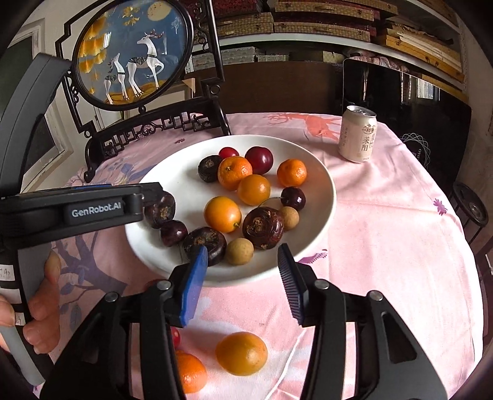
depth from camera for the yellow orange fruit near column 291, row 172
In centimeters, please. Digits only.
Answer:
22.4
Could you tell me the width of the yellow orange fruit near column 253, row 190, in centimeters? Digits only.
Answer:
3.7
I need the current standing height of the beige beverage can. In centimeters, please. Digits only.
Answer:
8.3
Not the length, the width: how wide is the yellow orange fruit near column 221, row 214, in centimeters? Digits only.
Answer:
3.9
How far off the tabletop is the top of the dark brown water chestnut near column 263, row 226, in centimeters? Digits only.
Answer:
3.7
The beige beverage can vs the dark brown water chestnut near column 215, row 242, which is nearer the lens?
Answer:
dark brown water chestnut
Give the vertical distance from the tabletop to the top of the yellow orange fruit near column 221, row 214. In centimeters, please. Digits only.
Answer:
3.9
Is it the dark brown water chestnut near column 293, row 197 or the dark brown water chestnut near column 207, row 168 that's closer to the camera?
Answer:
dark brown water chestnut near column 293, row 197
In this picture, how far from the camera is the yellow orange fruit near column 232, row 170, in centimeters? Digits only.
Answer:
22.9
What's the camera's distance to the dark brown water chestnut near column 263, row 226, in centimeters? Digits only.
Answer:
16.9
